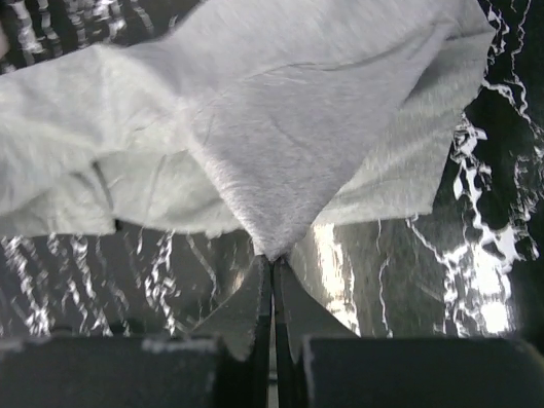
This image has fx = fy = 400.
How far do you reckon the spot at x=179, y=305 is from the spot at x=379, y=263? Report lengths in inches.
=> 9.5 in
Under 9 in from the camera, the spot at x=179, y=305? True or false?
=> false
Depth of the spot at x=427, y=30 from the viewer? Report lengths in inches.
=> 8.5 in
For this photo, is the spot at x=379, y=263 or the spot at x=390, y=56 closer to the camera?
=> the spot at x=390, y=56
Could you estimate how far the spot at x=413, y=224 is from the camera? Report lengths in inches.
=> 12.9 in
At what distance from the camera does the spot at x=123, y=177 appear? Report lengths in inches.
=> 16.8 in
Compute the depth of the spot at x=284, y=20 in camera coordinates. Report lengths in inches.
=> 9.2 in
How far off is the spot at x=390, y=56 from the spot at x=284, y=20? Report lengths in inches.
=> 2.5 in
